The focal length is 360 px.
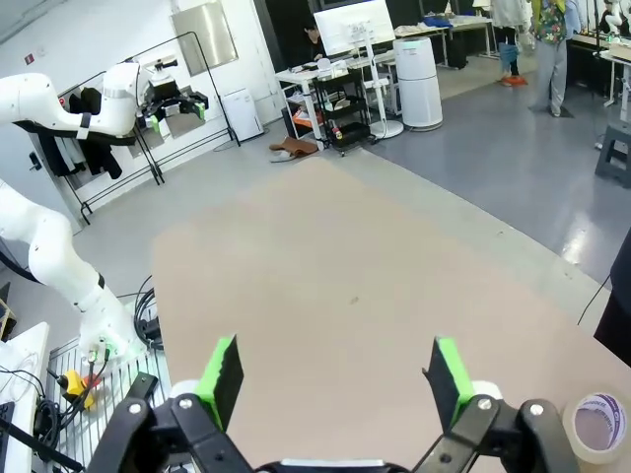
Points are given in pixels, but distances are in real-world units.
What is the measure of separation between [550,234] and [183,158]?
385.2cm

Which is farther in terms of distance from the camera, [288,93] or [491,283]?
[288,93]

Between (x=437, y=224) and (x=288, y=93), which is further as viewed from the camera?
(x=288, y=93)

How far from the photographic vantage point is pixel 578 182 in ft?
6.586

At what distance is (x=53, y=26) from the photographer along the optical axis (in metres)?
2.412

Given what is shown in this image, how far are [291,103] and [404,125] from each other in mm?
1178

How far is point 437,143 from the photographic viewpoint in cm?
285.7

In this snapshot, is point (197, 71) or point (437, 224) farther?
point (197, 71)

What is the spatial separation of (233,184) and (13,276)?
10.232 ft

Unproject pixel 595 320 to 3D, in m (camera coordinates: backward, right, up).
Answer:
(-1.237, 1.308, -0.355)

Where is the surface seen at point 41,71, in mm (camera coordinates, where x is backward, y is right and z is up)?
(-2579, -2906, 1843)

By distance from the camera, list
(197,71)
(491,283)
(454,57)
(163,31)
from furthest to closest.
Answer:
(454,57)
(197,71)
(163,31)
(491,283)

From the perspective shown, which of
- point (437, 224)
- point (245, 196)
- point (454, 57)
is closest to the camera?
point (245, 196)

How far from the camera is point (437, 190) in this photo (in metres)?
2.322

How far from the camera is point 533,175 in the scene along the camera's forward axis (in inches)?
86.12

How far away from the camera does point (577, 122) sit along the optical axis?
267.1 centimetres

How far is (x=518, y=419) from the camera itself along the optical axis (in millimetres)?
84

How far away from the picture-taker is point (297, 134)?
351.5 centimetres

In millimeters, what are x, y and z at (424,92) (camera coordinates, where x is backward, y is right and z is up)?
(-2874, 988, 1379)

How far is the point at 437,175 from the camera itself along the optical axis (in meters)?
2.465

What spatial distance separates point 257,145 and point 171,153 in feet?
3.523

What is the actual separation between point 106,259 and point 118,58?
7.043 feet

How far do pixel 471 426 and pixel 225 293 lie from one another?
2.179 feet
